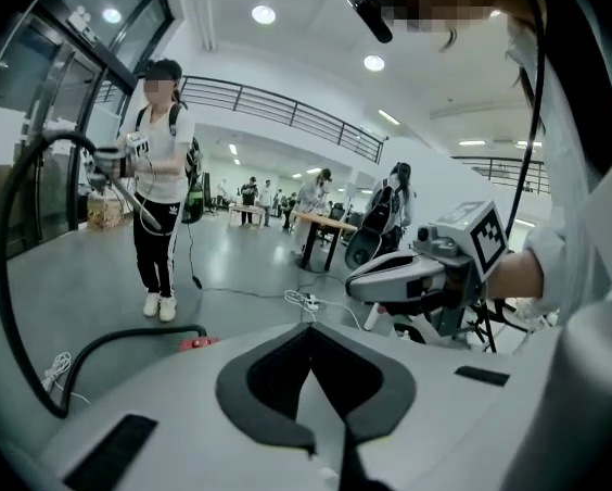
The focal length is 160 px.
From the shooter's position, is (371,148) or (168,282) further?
(371,148)

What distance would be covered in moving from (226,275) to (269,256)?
0.954m

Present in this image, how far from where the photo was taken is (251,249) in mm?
2755

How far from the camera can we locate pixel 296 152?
4.449 m

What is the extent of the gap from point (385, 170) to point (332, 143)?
1854 millimetres

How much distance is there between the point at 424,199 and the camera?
3.395 metres

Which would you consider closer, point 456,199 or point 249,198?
point 456,199

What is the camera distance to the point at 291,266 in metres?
2.429

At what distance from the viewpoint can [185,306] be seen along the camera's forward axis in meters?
1.085

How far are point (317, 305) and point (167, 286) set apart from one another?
1.306m

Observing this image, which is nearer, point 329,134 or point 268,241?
point 268,241

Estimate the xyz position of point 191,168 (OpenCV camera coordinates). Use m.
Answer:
(-0.762, -0.506, 0.902)

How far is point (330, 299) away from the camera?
5.831ft

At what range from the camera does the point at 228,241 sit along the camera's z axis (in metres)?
2.837

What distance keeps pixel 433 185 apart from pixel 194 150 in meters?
4.479

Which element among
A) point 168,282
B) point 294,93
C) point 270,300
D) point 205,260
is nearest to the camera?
point 168,282

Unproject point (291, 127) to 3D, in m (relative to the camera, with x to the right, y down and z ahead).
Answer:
(-0.403, -3.173, 3.831)

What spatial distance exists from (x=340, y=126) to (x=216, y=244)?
4844 millimetres

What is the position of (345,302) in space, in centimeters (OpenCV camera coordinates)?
(44.7, 64.8, 177.2)

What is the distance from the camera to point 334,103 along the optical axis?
4.095 meters

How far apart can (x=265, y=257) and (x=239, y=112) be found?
3.743m

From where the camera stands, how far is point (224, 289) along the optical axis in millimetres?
1469

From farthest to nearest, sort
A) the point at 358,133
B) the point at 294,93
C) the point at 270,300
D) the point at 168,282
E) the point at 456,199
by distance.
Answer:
the point at 358,133 > the point at 294,93 > the point at 456,199 > the point at 270,300 > the point at 168,282
